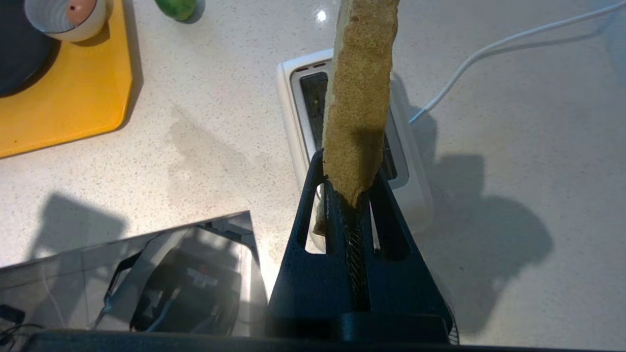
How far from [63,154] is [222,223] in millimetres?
291

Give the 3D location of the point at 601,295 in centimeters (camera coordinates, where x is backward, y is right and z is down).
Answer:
(-45.0, 39.6, 16.4)

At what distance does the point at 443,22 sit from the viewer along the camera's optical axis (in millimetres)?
527

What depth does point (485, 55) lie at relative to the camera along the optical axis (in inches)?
20.27

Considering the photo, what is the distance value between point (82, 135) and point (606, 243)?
0.80 meters

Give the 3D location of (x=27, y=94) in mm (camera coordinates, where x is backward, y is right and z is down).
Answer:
(-544, -478, -136)

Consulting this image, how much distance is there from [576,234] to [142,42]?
0.74 metres

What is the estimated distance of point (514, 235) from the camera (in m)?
0.47

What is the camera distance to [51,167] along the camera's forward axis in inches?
20.57

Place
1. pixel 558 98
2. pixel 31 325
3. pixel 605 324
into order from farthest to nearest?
pixel 31 325 → pixel 558 98 → pixel 605 324

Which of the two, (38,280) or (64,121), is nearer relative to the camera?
(64,121)

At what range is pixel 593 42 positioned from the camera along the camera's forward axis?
0.51 metres

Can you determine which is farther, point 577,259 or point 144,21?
point 144,21

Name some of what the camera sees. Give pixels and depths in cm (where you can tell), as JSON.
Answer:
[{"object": "bread", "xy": [361, 87]}, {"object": "black plate", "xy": [5, 46], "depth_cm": 55.3}, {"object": "toaster", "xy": [310, 92], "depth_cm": 35.0}]

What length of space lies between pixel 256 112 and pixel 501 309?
0.46 m

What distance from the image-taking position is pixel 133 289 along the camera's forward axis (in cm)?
109.1

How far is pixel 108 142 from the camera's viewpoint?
52.4cm

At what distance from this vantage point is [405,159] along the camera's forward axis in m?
0.33
